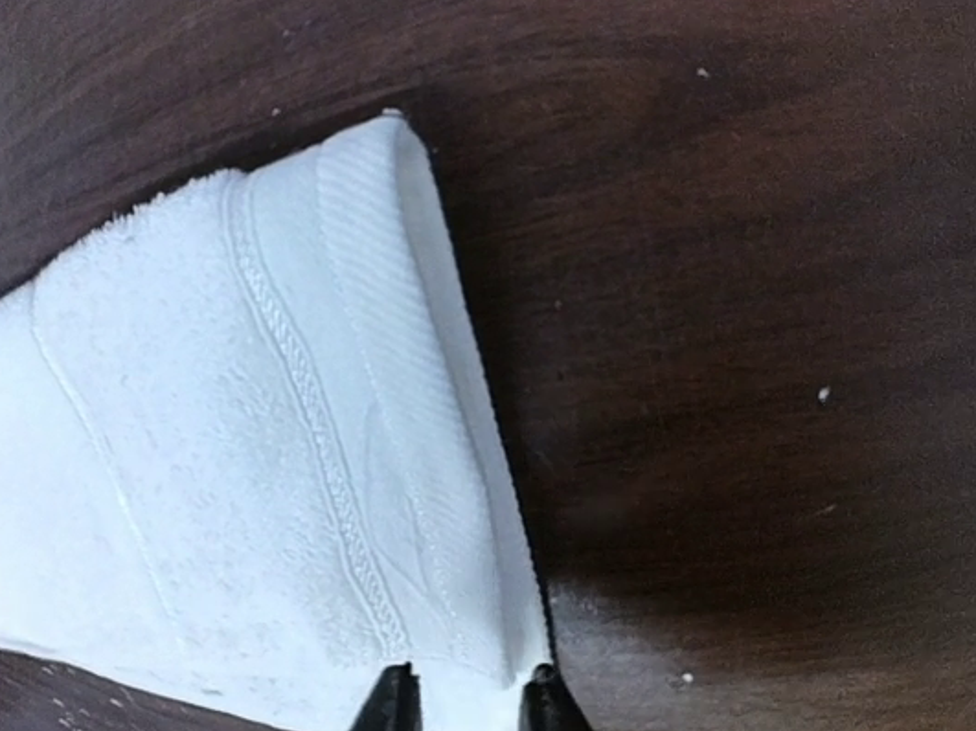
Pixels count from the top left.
Work out how far left or right the towel at <199, 471> is from the claw. I need it in mm. Return JSON. Use signs: + is right.

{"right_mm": -56}

Advance the TCP 21 mm along its approach direction: would it remain short of the towel at <199, 471>? Return JSON.

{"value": true}

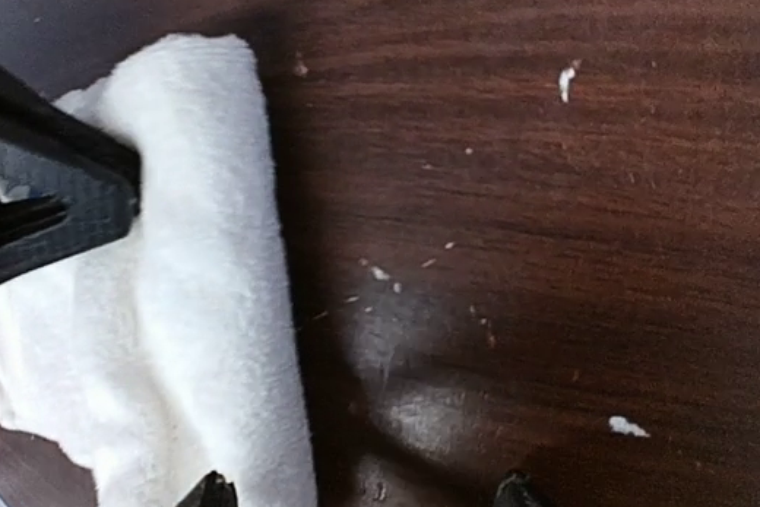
Work out how far left or right the towel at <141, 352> is from the claw. I need it in mm. Return JSON. Use signs: + is right.

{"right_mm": -56}

Advance the TCP 17 mm along its approach direction: would it remain short of the towel? Return JSON.

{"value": true}

